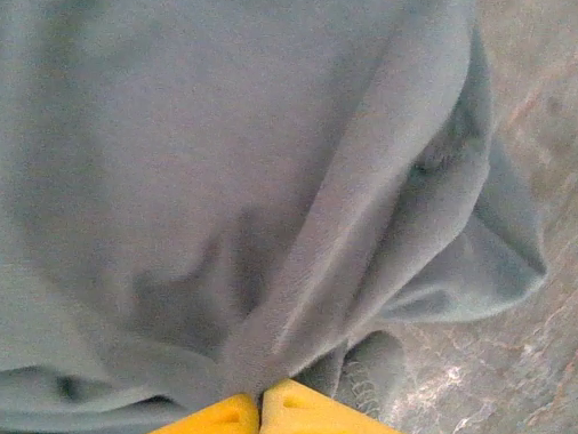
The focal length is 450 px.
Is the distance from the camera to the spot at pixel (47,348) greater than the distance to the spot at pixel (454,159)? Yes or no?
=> No.
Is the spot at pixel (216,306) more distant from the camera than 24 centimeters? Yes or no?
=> No.
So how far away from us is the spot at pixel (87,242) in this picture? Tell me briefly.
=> Roughly 17.3 centimeters from the viewpoint.
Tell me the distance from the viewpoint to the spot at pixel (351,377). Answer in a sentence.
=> It's roughly 18.2 centimeters from the lens.
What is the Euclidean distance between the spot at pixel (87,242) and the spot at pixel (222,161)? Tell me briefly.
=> Estimated: 6.4 centimeters.
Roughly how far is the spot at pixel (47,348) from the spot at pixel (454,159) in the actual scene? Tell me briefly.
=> About 18.0 centimeters apart.
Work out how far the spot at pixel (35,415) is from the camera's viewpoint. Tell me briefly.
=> 16.7 centimeters from the camera.
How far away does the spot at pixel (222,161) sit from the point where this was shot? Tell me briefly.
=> 18.8 centimeters, roughly.
